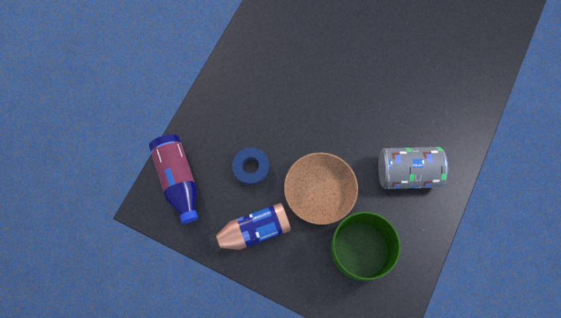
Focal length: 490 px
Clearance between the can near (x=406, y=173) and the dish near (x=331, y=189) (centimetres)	4.6 cm
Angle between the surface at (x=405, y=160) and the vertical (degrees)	84 deg
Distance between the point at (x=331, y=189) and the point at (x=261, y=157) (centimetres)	14.5 cm
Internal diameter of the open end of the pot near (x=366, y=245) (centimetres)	10.7 cm
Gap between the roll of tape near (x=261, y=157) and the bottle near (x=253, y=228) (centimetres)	5.5 cm
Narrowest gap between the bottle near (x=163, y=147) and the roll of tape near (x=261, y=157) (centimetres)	7.4 cm
